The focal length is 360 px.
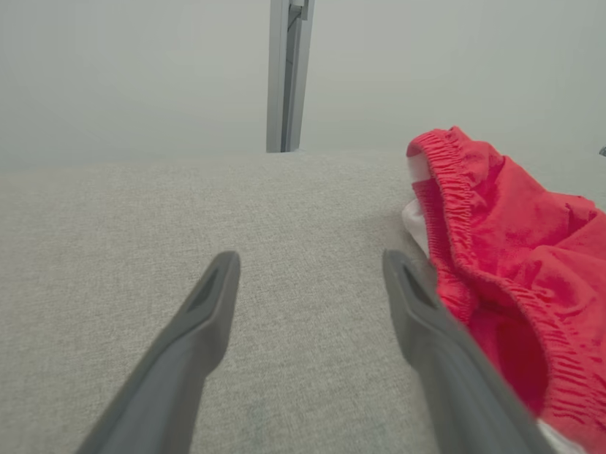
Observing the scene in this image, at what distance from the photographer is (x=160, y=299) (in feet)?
0.630

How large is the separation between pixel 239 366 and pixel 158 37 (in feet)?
1.749

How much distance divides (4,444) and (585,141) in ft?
4.015

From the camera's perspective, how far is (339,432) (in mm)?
146

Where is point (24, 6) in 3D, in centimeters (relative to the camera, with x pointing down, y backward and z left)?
(-28.9, -45.3, 36.7)

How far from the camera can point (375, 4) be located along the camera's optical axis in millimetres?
591

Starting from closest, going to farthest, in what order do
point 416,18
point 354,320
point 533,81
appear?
point 354,320
point 416,18
point 533,81

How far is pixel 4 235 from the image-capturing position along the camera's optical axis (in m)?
0.229

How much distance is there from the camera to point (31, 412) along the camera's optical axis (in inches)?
5.58

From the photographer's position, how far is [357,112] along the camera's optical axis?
0.706 metres

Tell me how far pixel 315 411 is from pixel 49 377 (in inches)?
4.41

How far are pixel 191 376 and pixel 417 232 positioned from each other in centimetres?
20.5

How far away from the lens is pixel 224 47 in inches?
22.10

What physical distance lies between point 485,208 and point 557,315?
82mm

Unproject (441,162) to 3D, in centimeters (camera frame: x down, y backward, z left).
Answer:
(-3.7, -20.2, -7.9)

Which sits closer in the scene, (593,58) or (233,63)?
(233,63)

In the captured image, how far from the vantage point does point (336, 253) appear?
0.233 m

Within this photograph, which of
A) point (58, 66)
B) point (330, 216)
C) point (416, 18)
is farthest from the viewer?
point (416, 18)

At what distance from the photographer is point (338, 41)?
2.015 feet

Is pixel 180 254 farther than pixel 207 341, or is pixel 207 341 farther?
pixel 180 254

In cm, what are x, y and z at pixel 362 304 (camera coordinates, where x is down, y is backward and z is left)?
(4.3, -19.9, -3.3)

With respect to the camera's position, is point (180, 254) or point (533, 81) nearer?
point (180, 254)

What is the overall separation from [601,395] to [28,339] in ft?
0.749
